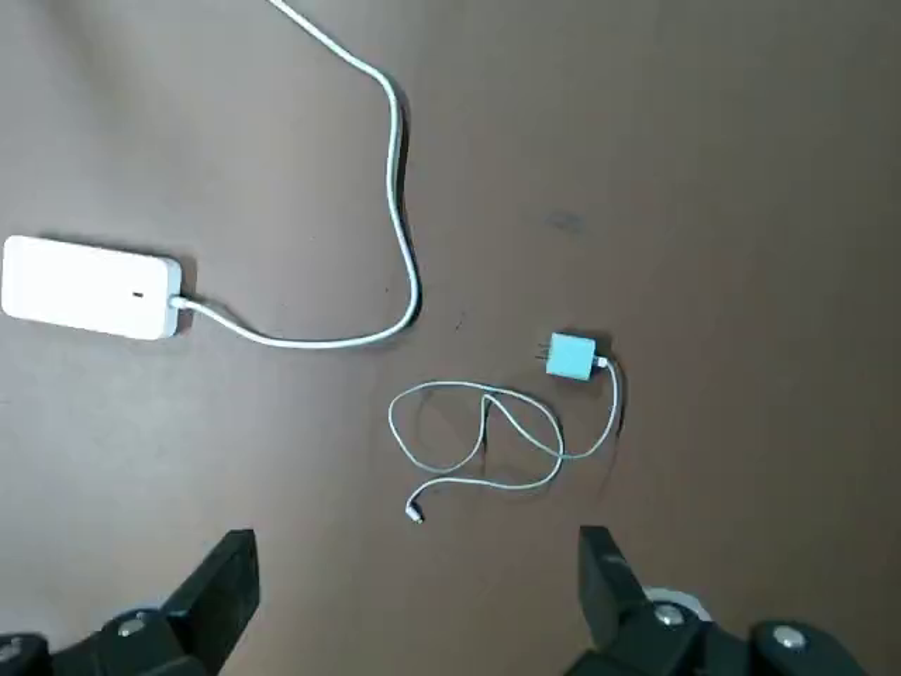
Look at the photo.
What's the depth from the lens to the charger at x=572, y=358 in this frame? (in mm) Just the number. 555
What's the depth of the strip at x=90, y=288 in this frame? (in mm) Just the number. 573
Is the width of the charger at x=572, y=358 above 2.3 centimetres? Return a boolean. True
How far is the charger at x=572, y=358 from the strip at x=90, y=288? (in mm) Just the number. 510
